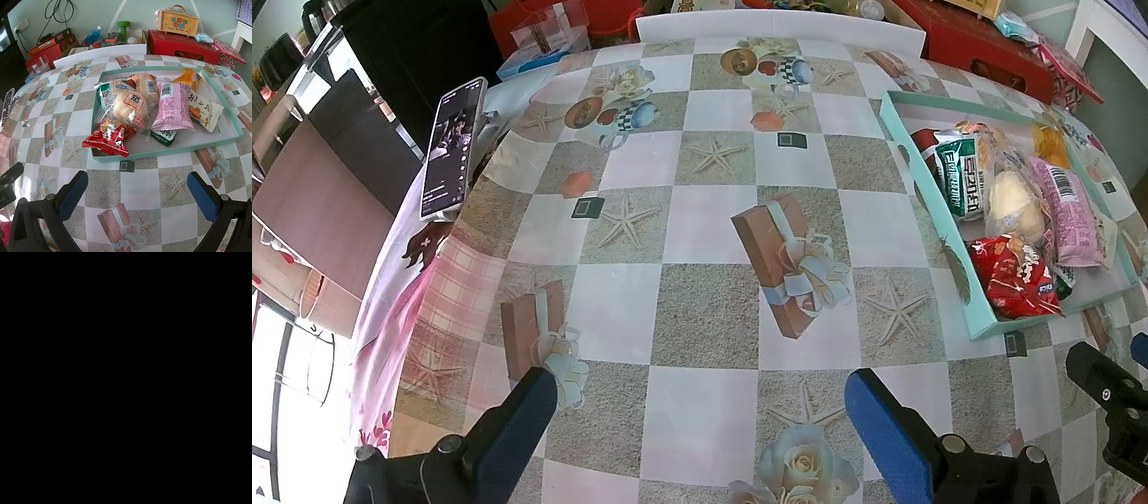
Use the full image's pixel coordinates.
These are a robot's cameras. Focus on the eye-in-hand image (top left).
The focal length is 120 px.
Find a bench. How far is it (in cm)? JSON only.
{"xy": [139, 186], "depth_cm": 17.8}
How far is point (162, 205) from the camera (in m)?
0.162
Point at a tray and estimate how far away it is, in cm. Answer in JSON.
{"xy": [173, 150], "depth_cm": 18.6}
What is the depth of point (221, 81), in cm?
29.1
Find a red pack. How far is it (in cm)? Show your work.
Location: (109, 140)
Opposite edges: (104, 152), (113, 119)
Size in the image = √((113 - 104)² + (152 - 119)²) = 34 px
True size ≈ 4.9 cm
Depth = focal length × true size / size in the image = 120 × 4.9 / 34 = 17.3 cm
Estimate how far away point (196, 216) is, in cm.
14.6
